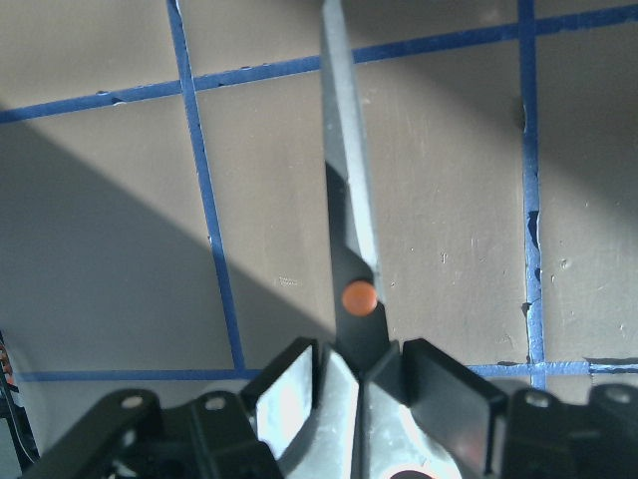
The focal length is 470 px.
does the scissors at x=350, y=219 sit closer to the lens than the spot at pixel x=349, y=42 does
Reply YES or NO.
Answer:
YES
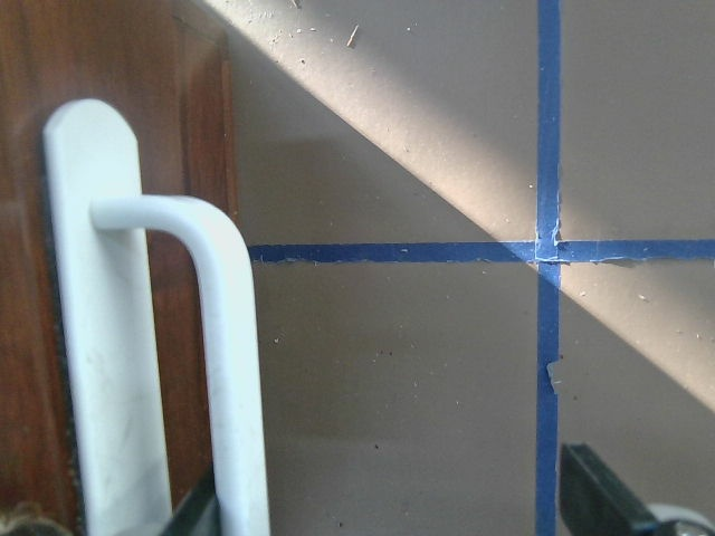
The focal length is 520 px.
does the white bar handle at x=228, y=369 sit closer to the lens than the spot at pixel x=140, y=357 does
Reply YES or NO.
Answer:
YES
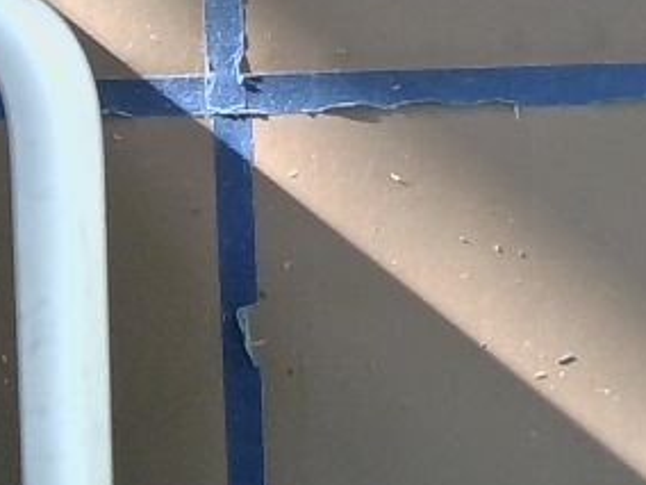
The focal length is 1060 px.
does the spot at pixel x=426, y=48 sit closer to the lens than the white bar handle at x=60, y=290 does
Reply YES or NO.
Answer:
NO
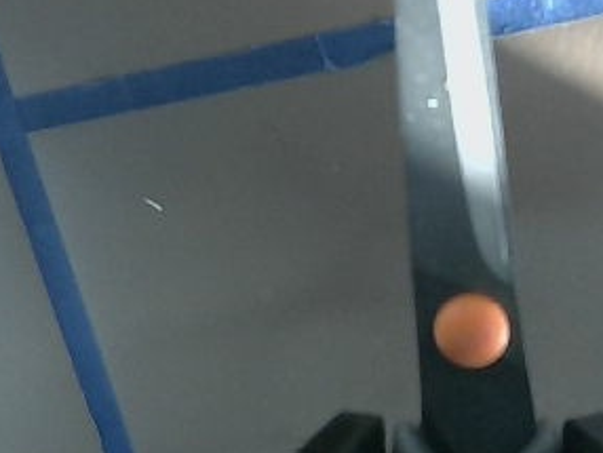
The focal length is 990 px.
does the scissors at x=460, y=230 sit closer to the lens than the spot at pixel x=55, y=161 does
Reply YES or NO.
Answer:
YES
